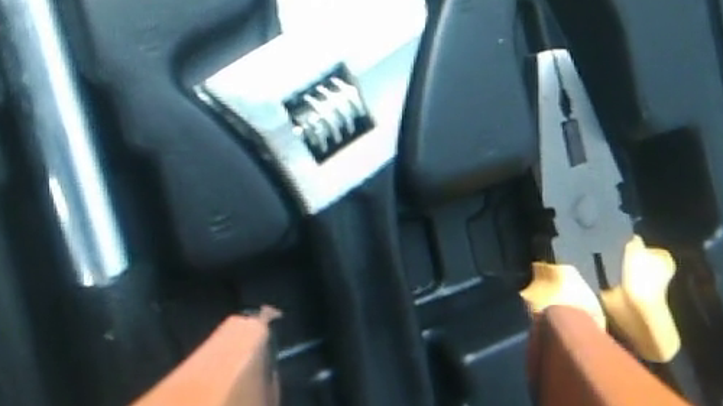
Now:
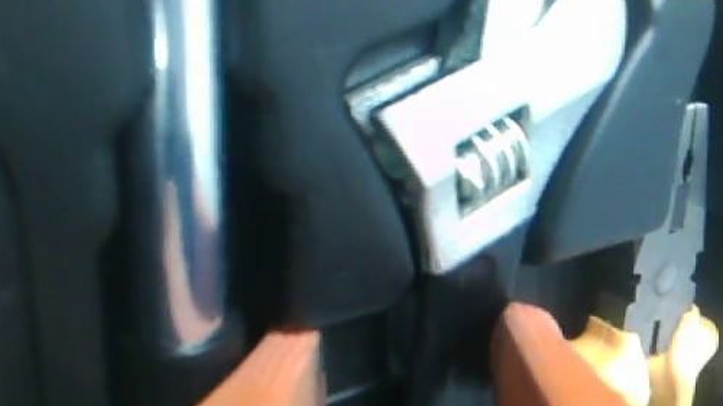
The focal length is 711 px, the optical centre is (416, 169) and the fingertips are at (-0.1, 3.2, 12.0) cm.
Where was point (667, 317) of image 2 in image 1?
[607, 249]
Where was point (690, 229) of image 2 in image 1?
[597, 162]
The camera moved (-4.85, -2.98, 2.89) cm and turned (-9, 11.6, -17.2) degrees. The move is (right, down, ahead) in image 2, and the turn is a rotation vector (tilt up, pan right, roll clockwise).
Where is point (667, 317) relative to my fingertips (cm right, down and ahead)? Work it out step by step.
In image 1: (607, 249)
Lens distortion: small
With the camera's turn undone = (607, 249) rotated by (9, -11.6, 17.2) degrees = (445, 167)
Shift in x = 445 - 667 = -222 px
Pixels from centre = 445 - 416 = 29 px
Depth = (focal length * move right - pixels from centre * move ahead) / shift = (711 * (-4.85) - 29 * 2.89) / (-222) = (-3448.35 - 83.81) / (-222) = -3532.16 / (-222) = 15.9 cm
Right of the camera = (x - centre x) * depth / focal length = (667 - 416) * 15.9 / 711 = 5.6 cm
Down from the camera = (y - centre y) * depth / focal length = (317 - 169) * 15.9 / 711 = 3.3 cm
Offset = (right, down, depth) - fingertips = (5.6, 3.3, 15.9) - (-0.1, 3.2, 12.0) = (5.7, 0.1, 3.9) cm
Between the fingers? no
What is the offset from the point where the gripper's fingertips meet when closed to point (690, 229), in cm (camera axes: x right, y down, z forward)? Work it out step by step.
In image 1: (597, 162)
Lens distortion: small
With the camera's turn undone = (597, 162) rotated by (9, -11.6, 17.2) degrees = (463, 84)
Shift in x = 463 - 690 = -227 px
Pixels from centre = 463 - 416 = 47 px
Depth = (focal length * move right - pixels from centre * move ahead) / shift = (711 * (-4.85) - 47 * 2.89) / (-227) = (-3448.35 - 135.83) / (-227) = -3584.18 / (-227) = 15.8 cm
Right of the camera = (x - centre x) * depth / focal length = (690 - 416) * 15.8 / 711 = 6.1 cm
Down from the camera = (y - centre y) * depth / focal length = (229 - 169) * 15.8 / 711 = 1.3 cm
Offset = (right, down, depth) - fingertips = (6.1, 1.3, 15.8) - (-0.1, 3.2, 12.0) = (6.2, -1.9, 3.8) cm
Between the fingers? no
